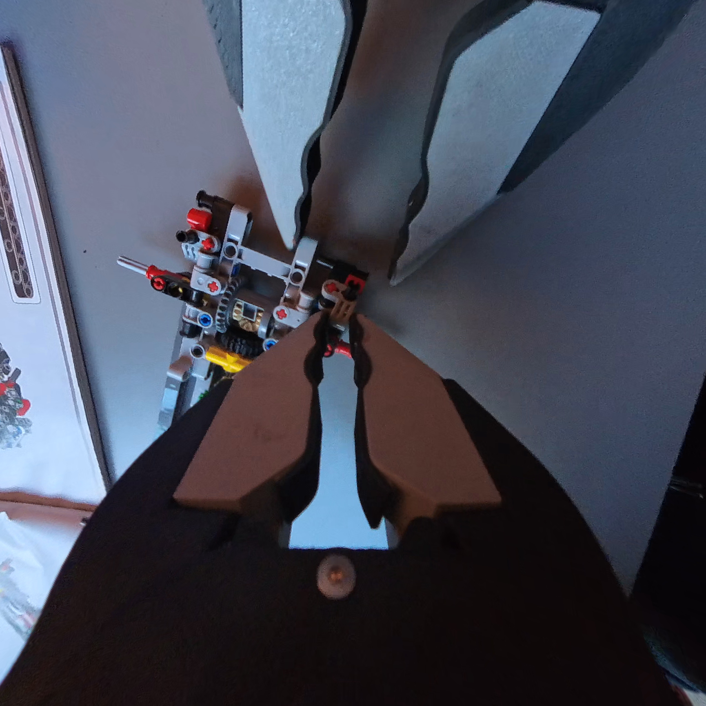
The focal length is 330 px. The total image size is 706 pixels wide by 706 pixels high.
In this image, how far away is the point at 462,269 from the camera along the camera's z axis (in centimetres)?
15.6

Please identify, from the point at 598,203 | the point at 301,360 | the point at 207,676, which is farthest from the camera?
the point at 598,203

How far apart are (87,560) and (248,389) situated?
0.153 feet

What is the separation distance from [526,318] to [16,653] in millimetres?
468

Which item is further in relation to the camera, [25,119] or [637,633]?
[25,119]

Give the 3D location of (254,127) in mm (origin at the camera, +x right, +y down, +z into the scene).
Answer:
(-30, -68, 96)

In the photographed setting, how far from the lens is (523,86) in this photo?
7.6 cm

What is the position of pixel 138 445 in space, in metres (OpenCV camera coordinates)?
(-0.137, 0.059, 0.204)

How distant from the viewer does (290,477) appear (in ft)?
0.226

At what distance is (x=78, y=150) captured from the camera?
0.508ft

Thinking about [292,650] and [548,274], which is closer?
[292,650]

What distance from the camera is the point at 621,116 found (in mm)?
133

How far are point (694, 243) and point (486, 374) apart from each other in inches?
3.89

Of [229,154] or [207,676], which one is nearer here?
[207,676]

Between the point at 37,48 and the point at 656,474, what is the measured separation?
363 mm

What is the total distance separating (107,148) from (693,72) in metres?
0.248

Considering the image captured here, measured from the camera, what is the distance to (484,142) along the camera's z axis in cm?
8.7

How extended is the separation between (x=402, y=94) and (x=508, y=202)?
0.210 feet

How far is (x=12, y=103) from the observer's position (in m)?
0.146

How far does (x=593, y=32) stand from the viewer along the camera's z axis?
2.60 inches

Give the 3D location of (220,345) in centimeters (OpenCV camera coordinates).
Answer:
(-6.5, -0.4, 15.7)

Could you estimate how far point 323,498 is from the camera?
0.202 metres

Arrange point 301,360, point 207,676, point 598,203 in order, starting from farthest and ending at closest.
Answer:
point 598,203 → point 301,360 → point 207,676
